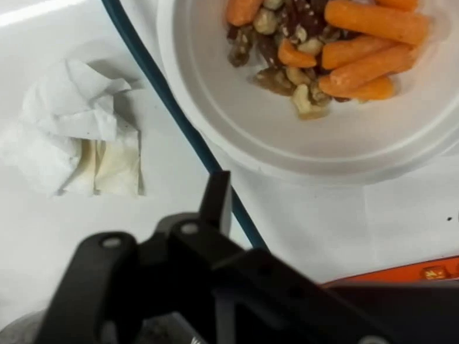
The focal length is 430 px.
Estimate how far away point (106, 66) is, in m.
0.262
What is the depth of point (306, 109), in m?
0.242
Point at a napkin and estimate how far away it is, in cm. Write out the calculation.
Position in the image: (70, 144)
Opposite edges: (8, 126), (134, 128)
Size in the image = √((134 - 8)² + (128 - 126)²) = 126 px
Actual size ≈ 8.9 cm
Distance = focal length · actual size / size in the image = 430 · 8.9 / 126 = 30.4 cm
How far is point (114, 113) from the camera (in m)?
0.269
